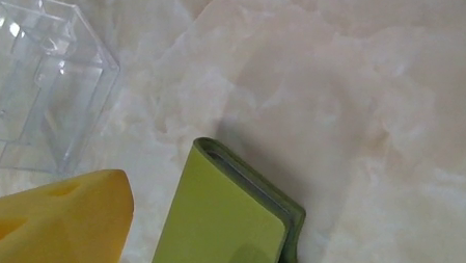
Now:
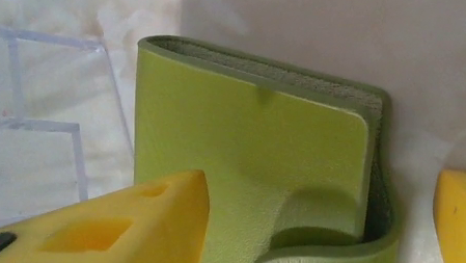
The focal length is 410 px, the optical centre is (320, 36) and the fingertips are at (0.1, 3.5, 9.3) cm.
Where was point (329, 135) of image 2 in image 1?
[267, 224]
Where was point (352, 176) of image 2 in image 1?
[273, 247]
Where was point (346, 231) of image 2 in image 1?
out of view
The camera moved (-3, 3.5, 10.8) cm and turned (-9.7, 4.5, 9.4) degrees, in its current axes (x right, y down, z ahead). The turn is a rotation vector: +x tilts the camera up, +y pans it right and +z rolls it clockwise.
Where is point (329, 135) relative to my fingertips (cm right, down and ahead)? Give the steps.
Match in image 1: (267, 224)
Lens distortion: small
With the camera's turn undone = (267, 224) rotated by (9.7, -4.5, -9.4) degrees = (263, 155)
Disparity in x = 263 − 329 = -66 px
Pixels from centre = 263 − 320 = -57 px
Depth = (focal length × move right − pixels from centre × move ahead) ÷ disparity = (410 × (-3) − (-57) × 10.8) ÷ (-66) = (-1230 − (-615.6)) ÷ (-66) = -614.4 ÷ (-66) = 9.3 cm
Right of the camera = (x − centre x) × depth ÷ focal length = (329 − 320) × 9.3 ÷ 410 = 0.2 cm
Down from the camera = (y − centre y) × depth ÷ focal length = (135 − 36) × 9.3 ÷ 410 = 2.2 cm
From the fingertips = (right, down, depth) − fingertips = (0.2, 2.2, 9.3) − (0.1, 3.5, 9.3) = (0.1, -1.3, 0.0) cm
Between the fingers? maybe
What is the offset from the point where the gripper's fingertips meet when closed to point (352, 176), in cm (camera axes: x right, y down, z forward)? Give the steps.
Match in image 1: (273, 247)
Lens distortion: small
With the camera's turn undone = (273, 247) rotated by (9.7, -4.5, -9.4) degrees = (272, 174)
Disparity in x = 272 − 352 = -80 px
Pixels from centre = 272 − 320 = -48 px
Depth = (focal length × move right − pixels from centre × move ahead) ÷ disparity = (410 × (-3) − (-48) × 10.8) ÷ (-80) = (-1230 − (-518.4)) ÷ (-80) = -711.6 ÷ (-80) = 8.9 cm
Right of the camera = (x − centre x) × depth ÷ focal length = (352 − 320) × 8.9 ÷ 410 = 0.7 cm
Down from the camera = (y − centre y) × depth ÷ focal length = (176 − 36) × 8.9 ÷ 410 = 3.0 cm
From the fingertips = (right, down, depth) − fingertips = (0.7, 3.0, 8.9) − (0.1, 3.5, 9.3) = (0.6, -0.5, -0.4) cm
Between the fingers? yes
